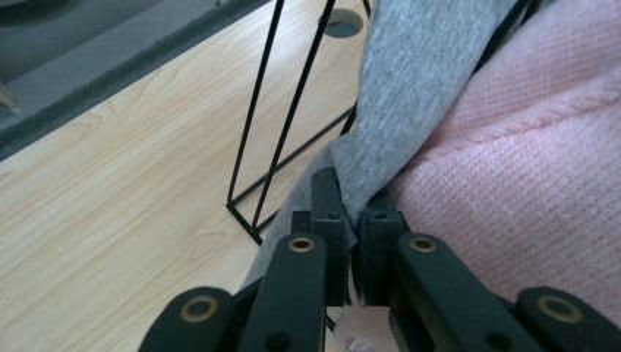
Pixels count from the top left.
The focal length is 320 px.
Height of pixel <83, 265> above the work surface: 0 cm.
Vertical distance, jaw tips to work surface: 13 cm.
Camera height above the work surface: 23 cm.
